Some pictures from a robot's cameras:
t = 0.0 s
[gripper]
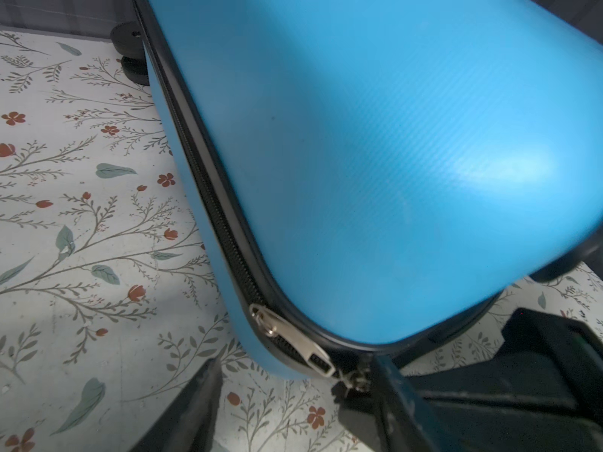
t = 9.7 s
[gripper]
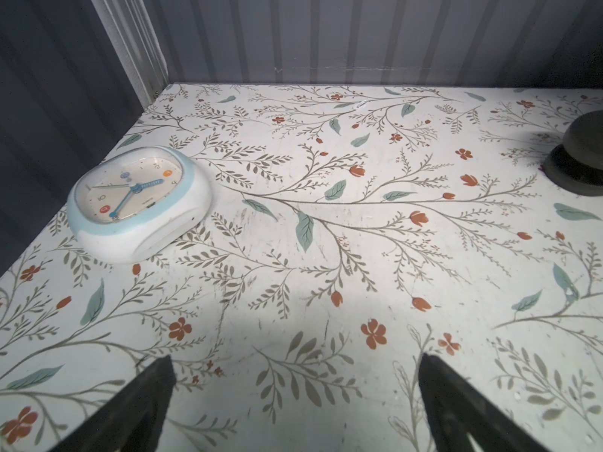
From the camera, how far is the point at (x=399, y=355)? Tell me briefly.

The point at (x=399, y=355) is at a depth of 6.2 in.

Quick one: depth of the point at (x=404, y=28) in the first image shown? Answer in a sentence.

The point at (x=404, y=28) in the first image shown has a depth from the camera of 2.5 in.

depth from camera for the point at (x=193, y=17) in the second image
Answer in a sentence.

Along the camera's viewing axis, the point at (x=193, y=17) in the second image is 14.4 in out.

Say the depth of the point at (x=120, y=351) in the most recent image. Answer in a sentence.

The range from the camera to the point at (x=120, y=351) in the most recent image is 6.3 in.

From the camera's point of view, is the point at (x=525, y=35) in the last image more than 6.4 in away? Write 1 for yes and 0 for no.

1

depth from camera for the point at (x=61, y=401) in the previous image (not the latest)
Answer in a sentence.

The distance from the camera to the point at (x=61, y=401) in the previous image (not the latest) comes out to 5.7 in.

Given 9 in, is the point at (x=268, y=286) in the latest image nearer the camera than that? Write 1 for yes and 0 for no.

1

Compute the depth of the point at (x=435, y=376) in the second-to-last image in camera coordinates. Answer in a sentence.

The distance from the camera to the point at (x=435, y=376) in the second-to-last image comes out to 4.0 in.

